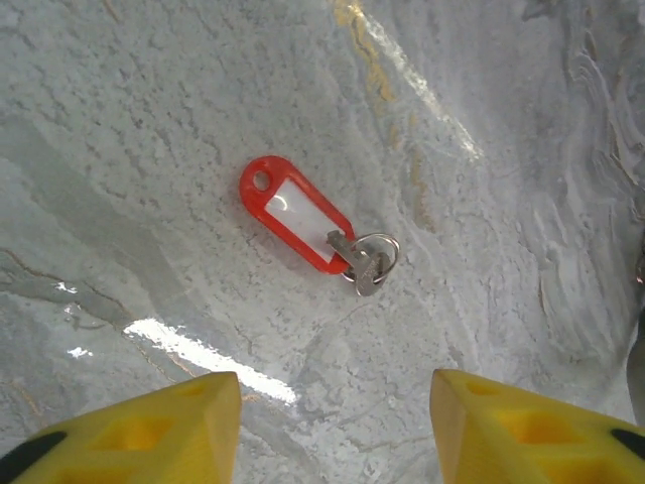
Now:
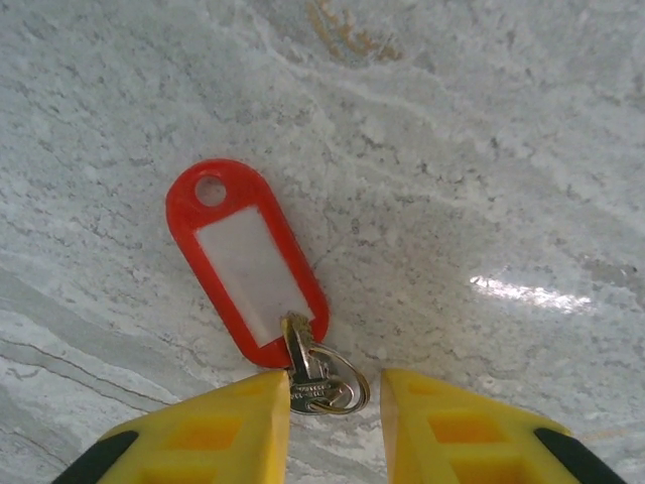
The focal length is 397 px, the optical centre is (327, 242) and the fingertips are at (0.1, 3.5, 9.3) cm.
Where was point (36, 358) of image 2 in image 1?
[112, 314]
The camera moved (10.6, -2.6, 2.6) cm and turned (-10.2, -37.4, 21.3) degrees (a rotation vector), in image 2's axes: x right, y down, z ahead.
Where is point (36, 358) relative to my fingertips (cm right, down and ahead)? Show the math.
Same point in image 1: (112, 314)
Lens distortion: small
Corrected for the turn = (112, 314) rotated by (10.2, 37.4, -21.3) degrees = (409, 257)
Shift in x = 409 − 36 = 373 px
Pixels from centre = 409 − 327 = 82 px
Depth = (focal length × move right − pixels from centre × move ahead) ÷ shift = (397 × 10.6 − 82 × 2.6) ÷ 373 = (4208.2 − 213.2) ÷ 373 = 3995 ÷ 373 = 10.7 cm
Right of the camera ≈ -8.0 cm
Down from the camera ≈ 3.2 cm
Offset = (right, down, depth) − fingertips = (-8.0, 3.2, 10.7) − (0.1, 3.5, 9.3) = (-8.1, -0.3, 1.4) cm
Would closing now pinch that exact spot? no
